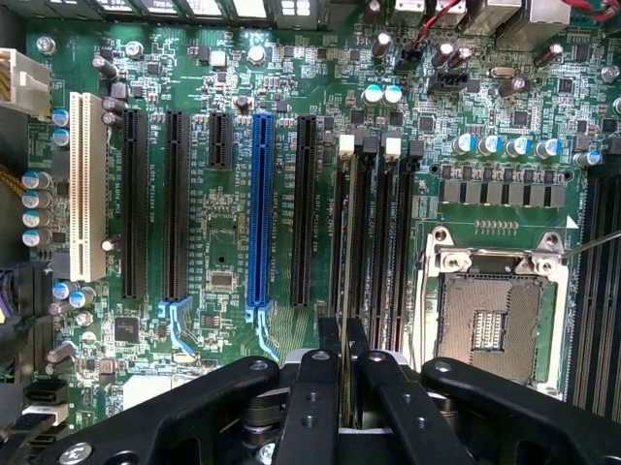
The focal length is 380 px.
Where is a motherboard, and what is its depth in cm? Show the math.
Position in the image: (255, 183)
Edges: (29, 225), (585, 204)
Size in the image = √((585 - 29)² + (225 - 204)²) = 556 px
True size ≈ 27.1 cm
Depth = focal length · true size / size in the image = 380 · 27.1 / 556 = 18.5 cm
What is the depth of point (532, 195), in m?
0.181
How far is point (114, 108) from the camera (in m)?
0.175
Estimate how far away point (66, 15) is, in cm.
17.7
